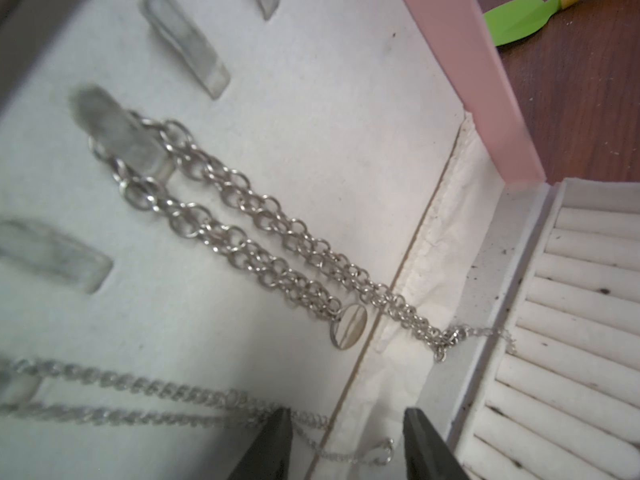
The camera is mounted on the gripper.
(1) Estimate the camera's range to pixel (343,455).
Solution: 4.3 inches.
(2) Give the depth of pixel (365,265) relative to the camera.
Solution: 4.2 inches.
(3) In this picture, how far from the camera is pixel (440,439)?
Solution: 2.7 inches.
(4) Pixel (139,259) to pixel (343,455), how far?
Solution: 4.1 inches.
